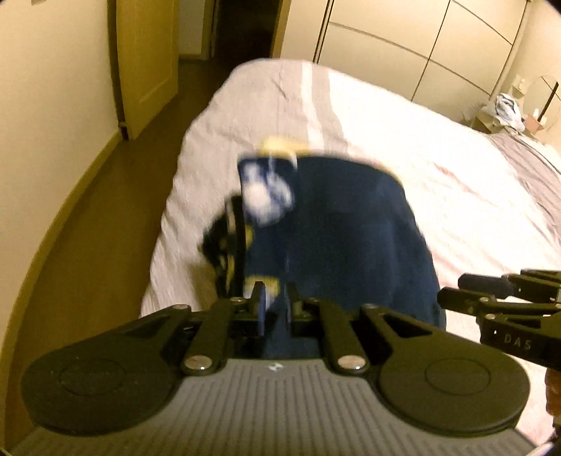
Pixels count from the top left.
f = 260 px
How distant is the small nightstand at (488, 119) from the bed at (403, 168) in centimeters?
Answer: Best guess: 169.2 cm.
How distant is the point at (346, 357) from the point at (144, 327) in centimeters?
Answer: Best guess: 6.5 cm.
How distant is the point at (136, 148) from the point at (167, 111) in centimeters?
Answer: Best guess: 47.7 cm.
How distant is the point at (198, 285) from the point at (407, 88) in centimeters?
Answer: Best guess: 210.3 cm.
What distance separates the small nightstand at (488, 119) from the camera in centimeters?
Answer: About 141.8 cm from the camera.
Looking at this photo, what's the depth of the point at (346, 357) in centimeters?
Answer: The depth is 6.2 cm.
